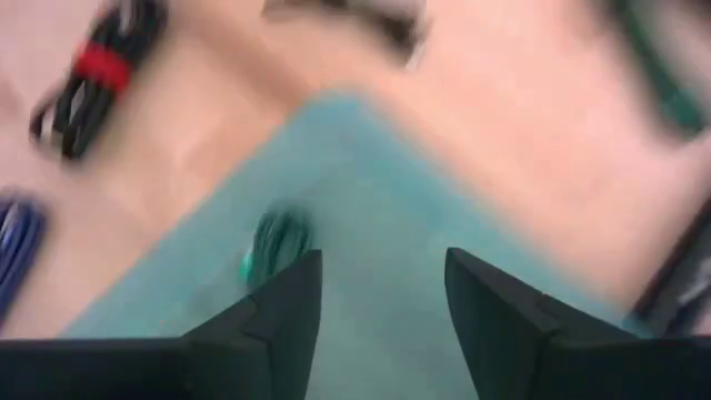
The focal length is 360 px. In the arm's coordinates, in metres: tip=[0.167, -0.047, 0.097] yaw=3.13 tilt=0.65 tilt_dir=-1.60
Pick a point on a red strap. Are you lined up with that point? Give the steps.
Red strap: at (102, 66)
Where the gripper would land if it went straight down: (368, 286)
Error right in the image ≈ -0.167 m
Error up in the image ≈ 0.132 m
Image right, in the arm's axes = (cos(yaw), sin(yaw)) = (cos(3.13), sin(3.13)) = (-1.000, 0.012)
Image up, in the arm's axes = (-sin(yaw), cos(yaw)) = (-0.012, -1.000)
Move = error right × image right + error up × image up = -0.167 × (-1.000, 0.012) + 0.132 × (-0.012, -1.000) = (0.165, -0.134) m
Goal = tip + move = (0.167, -0.047) + (0.165, -0.134) = (0.332, -0.181) m
Length of the move = √(0.165² + (-0.134)²) = 0.213 m
Lined up (within 0.02 m)? 0.213 ≥ 0.02, so no
